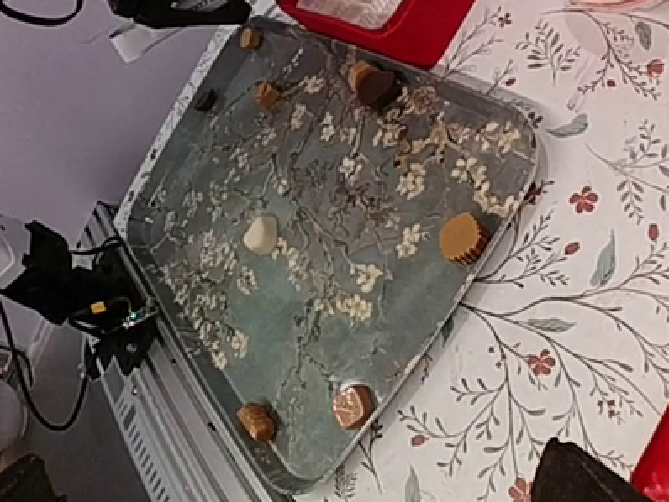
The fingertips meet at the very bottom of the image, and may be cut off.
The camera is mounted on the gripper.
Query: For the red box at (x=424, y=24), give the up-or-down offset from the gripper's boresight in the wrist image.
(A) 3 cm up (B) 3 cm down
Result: A
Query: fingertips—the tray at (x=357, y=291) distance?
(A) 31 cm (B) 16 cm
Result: A
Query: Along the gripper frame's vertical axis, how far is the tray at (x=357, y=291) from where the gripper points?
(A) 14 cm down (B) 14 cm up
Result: A
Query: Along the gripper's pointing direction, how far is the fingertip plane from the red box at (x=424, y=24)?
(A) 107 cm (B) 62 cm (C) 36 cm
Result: C
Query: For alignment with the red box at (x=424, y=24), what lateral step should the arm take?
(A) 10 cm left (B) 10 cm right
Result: B
